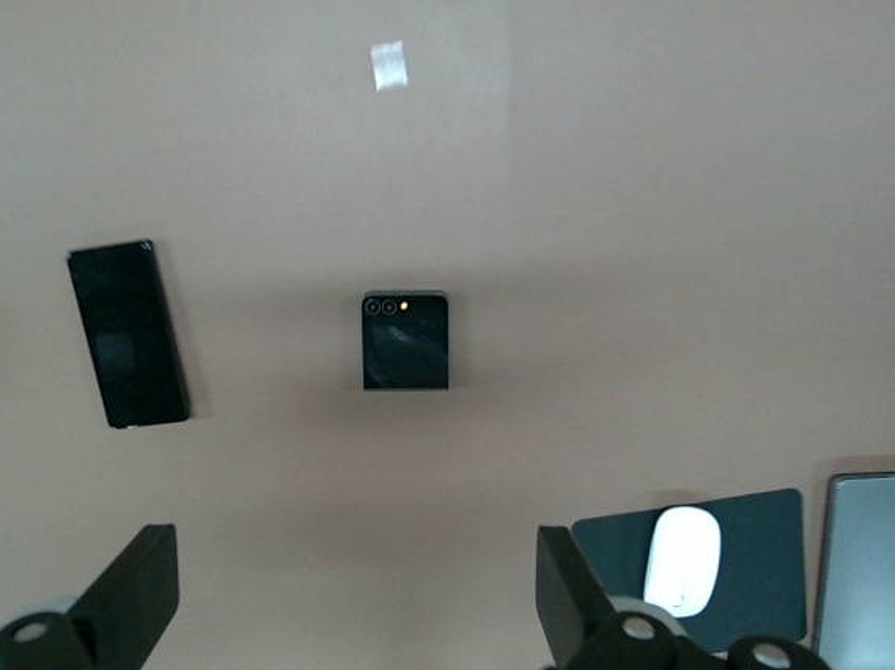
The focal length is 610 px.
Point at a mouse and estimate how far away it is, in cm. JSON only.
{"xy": [681, 559], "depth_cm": 54.0}
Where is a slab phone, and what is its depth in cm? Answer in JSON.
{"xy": [128, 335], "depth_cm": 50.8}
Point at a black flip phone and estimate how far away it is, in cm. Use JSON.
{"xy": [405, 342], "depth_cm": 50.3}
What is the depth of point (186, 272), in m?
0.502
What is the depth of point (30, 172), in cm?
48.5
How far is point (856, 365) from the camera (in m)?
0.508
